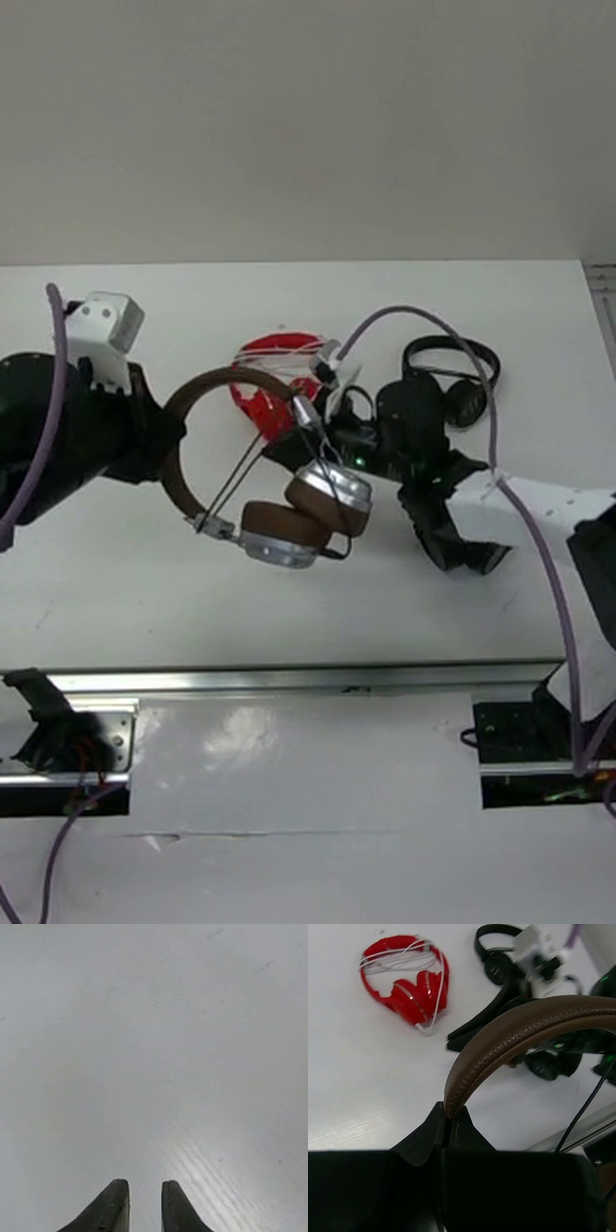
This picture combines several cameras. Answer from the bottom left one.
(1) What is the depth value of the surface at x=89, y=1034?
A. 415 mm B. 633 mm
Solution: A. 415 mm
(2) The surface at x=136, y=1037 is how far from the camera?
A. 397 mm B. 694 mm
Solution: A. 397 mm
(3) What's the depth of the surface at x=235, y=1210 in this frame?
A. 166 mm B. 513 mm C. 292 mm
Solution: C. 292 mm
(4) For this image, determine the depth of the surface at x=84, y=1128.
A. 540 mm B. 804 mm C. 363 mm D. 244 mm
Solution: C. 363 mm
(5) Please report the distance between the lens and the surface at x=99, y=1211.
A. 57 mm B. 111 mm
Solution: B. 111 mm
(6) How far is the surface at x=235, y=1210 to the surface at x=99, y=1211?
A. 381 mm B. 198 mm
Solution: B. 198 mm
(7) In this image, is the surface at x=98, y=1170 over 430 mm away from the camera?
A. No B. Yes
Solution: A. No
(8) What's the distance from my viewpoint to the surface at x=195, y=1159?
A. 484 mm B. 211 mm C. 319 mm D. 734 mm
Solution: C. 319 mm
